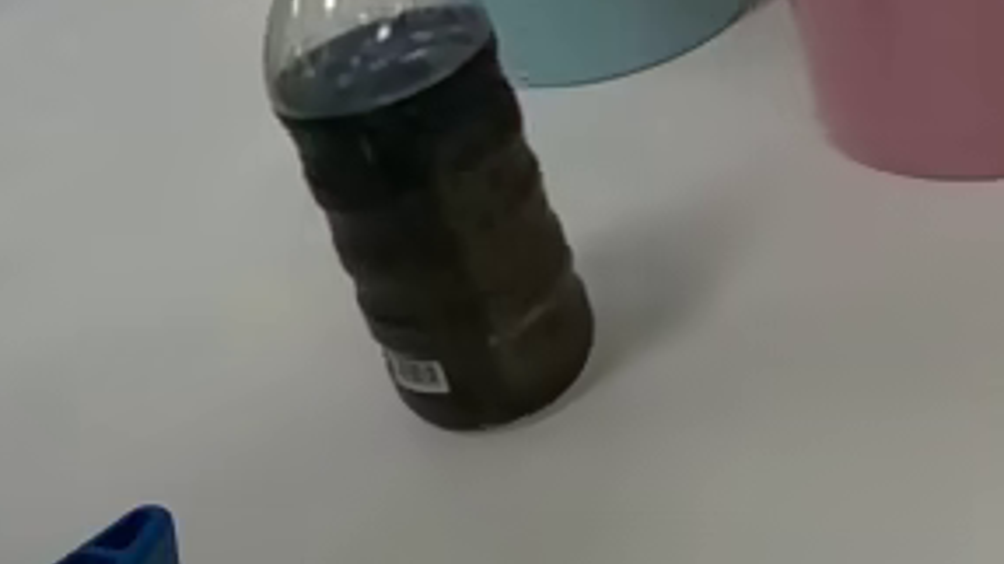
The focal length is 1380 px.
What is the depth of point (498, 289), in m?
0.417
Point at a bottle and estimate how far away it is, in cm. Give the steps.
Position in the image: (425, 155)
Opposite edges: (306, 176), (517, 92)
Apparent span = sqrt((517 - 306)^2 + (176 - 92)^2) = 227 px
Physical span: about 6.6 cm
Depth = focal length * physical span / apparent span = 1380 * 6.6 / 227 = 40.1 cm
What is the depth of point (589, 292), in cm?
49.3
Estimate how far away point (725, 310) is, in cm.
46.4
